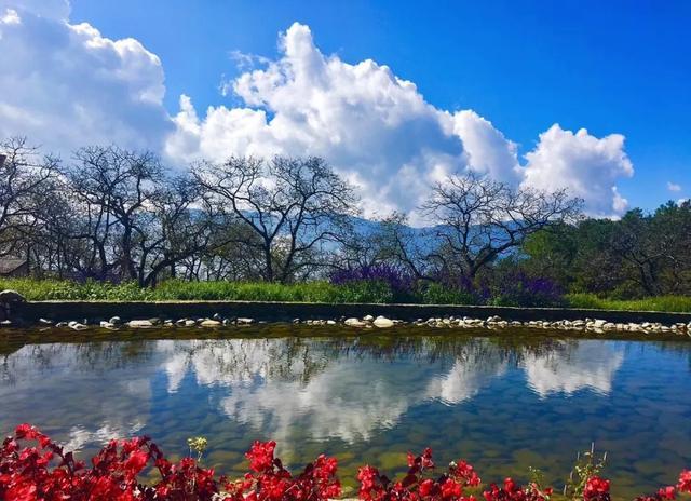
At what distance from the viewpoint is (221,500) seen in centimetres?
246

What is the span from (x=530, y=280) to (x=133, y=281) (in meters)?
13.1

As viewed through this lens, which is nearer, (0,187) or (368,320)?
(368,320)

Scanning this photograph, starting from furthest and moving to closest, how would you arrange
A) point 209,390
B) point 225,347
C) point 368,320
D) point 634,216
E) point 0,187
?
1. point 634,216
2. point 0,187
3. point 368,320
4. point 225,347
5. point 209,390

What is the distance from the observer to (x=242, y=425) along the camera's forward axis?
15.8 ft

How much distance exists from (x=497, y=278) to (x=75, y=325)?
12606mm

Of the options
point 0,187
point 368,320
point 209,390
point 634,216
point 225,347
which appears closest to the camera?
point 209,390

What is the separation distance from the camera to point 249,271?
81.1 feet

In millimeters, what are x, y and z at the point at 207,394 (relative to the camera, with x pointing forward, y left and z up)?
(5887, 1673, -1751)

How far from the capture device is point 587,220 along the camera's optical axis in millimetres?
35094

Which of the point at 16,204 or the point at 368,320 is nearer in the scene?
the point at 368,320

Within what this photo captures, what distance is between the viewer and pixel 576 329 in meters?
13.2

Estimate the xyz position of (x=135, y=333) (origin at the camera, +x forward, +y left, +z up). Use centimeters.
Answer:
(1028, 446, -175)

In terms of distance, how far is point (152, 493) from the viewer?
2.08 metres

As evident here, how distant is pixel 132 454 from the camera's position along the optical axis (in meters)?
2.02

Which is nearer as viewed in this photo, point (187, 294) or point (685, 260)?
point (187, 294)

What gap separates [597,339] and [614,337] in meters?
0.85

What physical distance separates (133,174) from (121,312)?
8.11 m

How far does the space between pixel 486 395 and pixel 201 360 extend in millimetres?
4464

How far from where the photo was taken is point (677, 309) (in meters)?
15.8

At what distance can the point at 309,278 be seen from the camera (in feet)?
76.8

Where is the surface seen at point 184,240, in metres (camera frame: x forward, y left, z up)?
(19.31, 6.43, 0.41)

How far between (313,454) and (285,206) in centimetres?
1577
